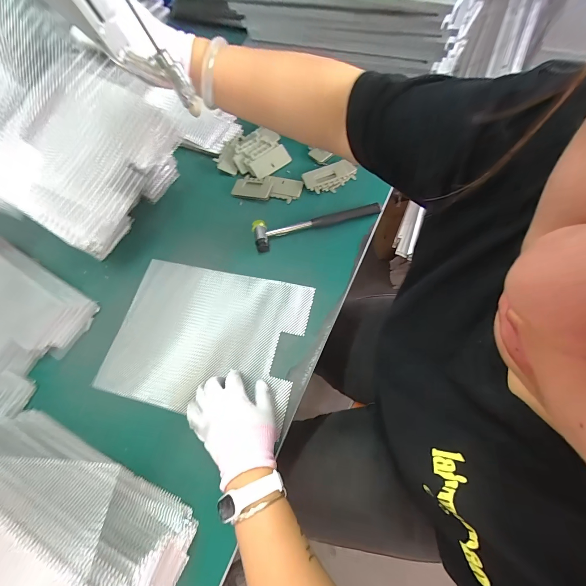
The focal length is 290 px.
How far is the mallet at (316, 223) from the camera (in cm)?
55.6
